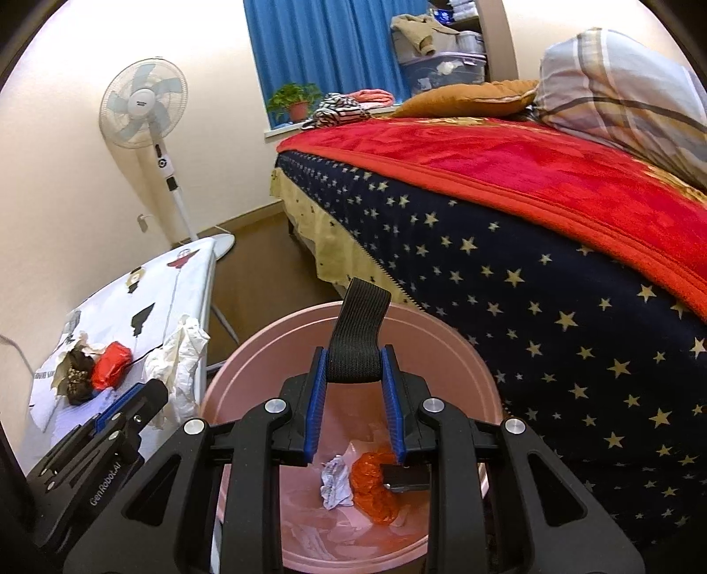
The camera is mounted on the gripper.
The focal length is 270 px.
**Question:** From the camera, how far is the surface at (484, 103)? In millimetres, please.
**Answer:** About 529 mm from the camera.

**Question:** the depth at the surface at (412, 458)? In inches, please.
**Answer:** About 2.5 in from the camera.

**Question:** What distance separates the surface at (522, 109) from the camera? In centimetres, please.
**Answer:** Maybe 60.4 cm.

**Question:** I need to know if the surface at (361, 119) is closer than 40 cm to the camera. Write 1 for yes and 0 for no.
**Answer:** 0

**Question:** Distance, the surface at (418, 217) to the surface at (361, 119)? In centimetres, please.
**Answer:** Straight line: 82.2 cm.

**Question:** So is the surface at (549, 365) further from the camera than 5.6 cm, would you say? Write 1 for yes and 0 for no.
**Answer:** 1

